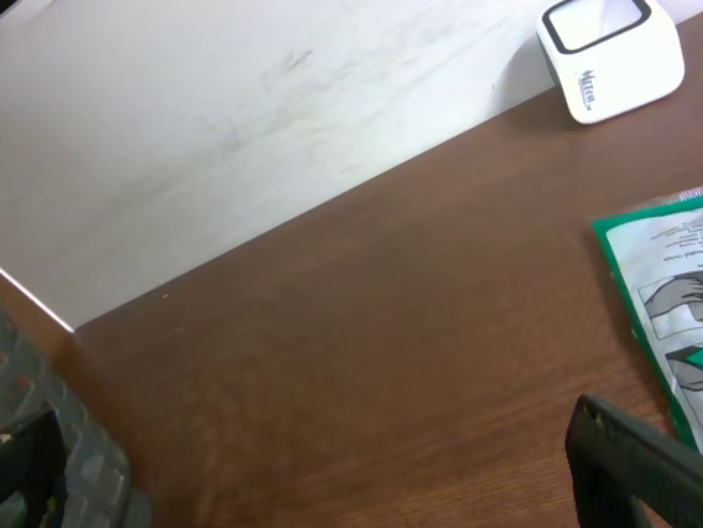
**Is the packet less than 10 cm from the gripper's fingertips?**
no

